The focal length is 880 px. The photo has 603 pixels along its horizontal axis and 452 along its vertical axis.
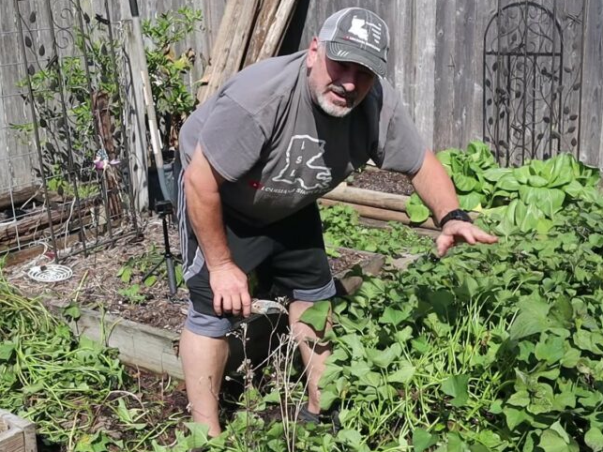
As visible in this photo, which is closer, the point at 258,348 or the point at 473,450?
the point at 473,450

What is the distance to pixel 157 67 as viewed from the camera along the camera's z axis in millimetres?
6512

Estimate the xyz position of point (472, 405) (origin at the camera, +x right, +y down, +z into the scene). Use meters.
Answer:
(0.55, 0.57, 2.81)

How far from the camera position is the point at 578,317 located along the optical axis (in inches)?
113

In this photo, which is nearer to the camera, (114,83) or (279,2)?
(114,83)

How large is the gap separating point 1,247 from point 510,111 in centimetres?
365

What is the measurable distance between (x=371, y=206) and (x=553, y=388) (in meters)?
3.89

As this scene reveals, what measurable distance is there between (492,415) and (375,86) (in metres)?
1.23

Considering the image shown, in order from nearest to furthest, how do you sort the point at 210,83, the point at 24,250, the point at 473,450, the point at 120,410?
the point at 473,450 < the point at 120,410 < the point at 24,250 < the point at 210,83

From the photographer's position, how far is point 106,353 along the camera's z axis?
4.17 m

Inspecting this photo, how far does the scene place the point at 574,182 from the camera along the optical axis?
575 cm

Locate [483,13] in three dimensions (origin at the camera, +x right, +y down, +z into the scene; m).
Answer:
(1.32, -1.54, 6.34)

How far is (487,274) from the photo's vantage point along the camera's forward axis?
3580 mm

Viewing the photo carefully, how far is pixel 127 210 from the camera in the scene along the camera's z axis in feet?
19.5

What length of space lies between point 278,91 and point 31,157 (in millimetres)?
4705

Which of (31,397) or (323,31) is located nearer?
(323,31)

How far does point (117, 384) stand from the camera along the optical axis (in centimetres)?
402

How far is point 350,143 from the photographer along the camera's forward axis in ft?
10.5

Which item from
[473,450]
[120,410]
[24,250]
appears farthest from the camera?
[24,250]

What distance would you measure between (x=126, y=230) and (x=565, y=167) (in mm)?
2953

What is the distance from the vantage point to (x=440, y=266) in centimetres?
379

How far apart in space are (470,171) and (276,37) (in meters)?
2.04

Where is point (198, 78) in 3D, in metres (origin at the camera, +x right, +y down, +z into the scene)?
(-0.94, -1.34, 7.95)
